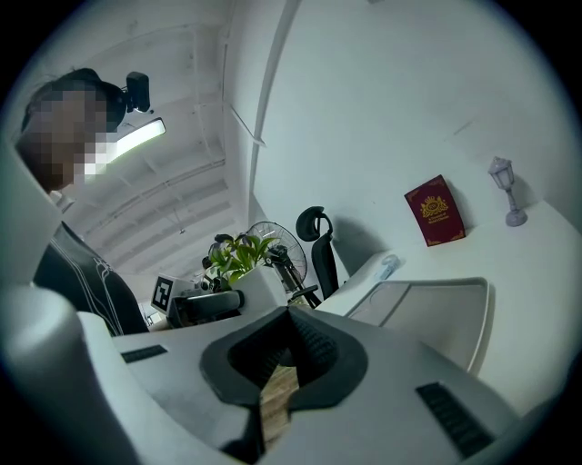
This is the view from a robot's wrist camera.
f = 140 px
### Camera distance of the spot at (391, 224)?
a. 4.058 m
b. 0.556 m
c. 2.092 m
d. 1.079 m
b

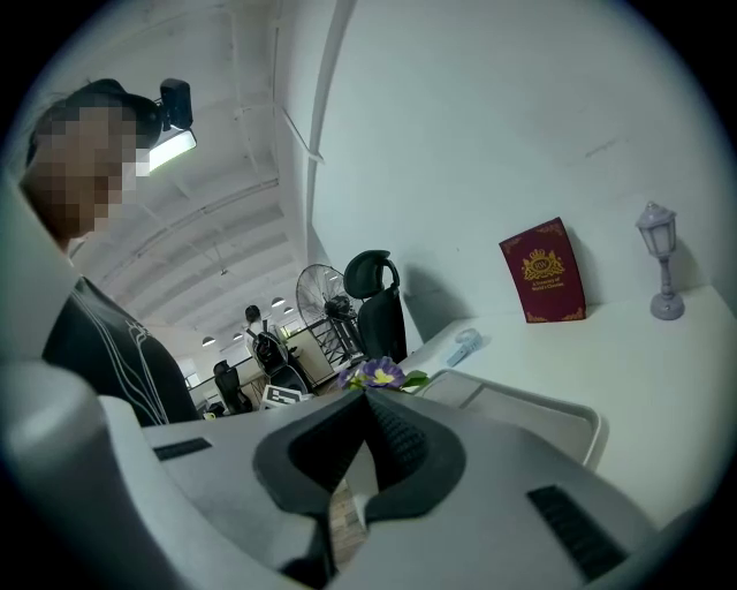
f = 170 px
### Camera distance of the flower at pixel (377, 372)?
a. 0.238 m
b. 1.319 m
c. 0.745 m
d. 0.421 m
a

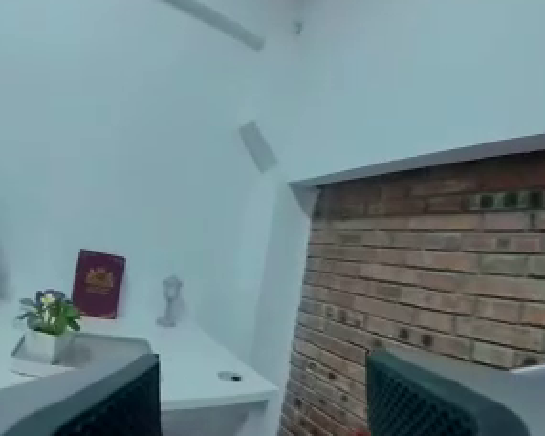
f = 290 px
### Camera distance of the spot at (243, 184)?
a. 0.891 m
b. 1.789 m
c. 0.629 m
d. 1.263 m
d

